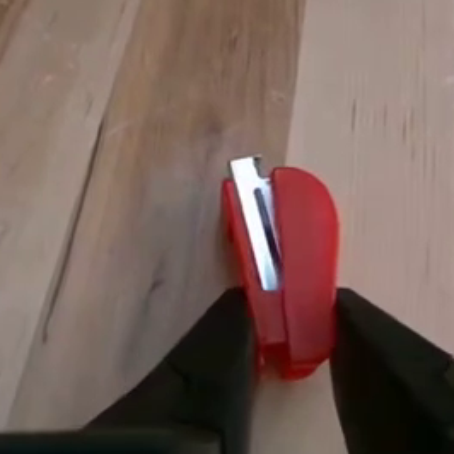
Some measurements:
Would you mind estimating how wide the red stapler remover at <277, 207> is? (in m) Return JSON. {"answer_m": 0.019}
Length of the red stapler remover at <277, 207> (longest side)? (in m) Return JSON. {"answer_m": 0.038}
